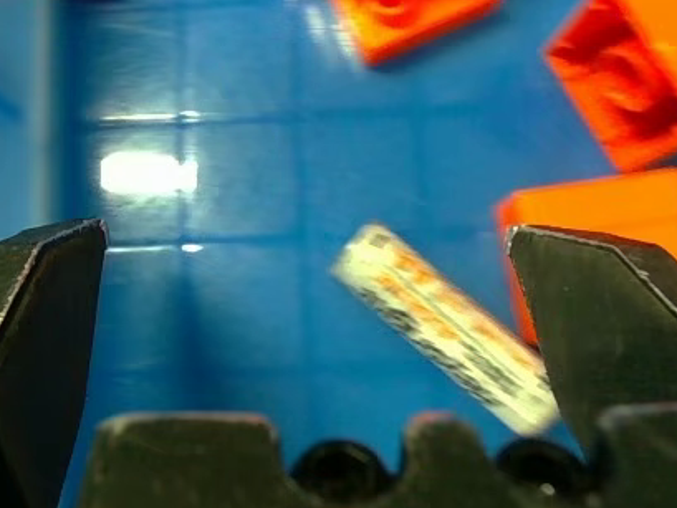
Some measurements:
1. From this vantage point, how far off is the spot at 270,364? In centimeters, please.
Approx. 12.6 centimeters.
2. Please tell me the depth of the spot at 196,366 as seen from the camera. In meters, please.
Approx. 0.125 meters.
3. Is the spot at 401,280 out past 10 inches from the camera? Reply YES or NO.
NO.
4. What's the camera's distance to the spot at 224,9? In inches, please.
Approx. 5.4 inches.
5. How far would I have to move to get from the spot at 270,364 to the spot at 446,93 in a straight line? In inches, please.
Approx. 2.6 inches.
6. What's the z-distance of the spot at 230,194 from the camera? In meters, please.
Approx. 0.131 meters.
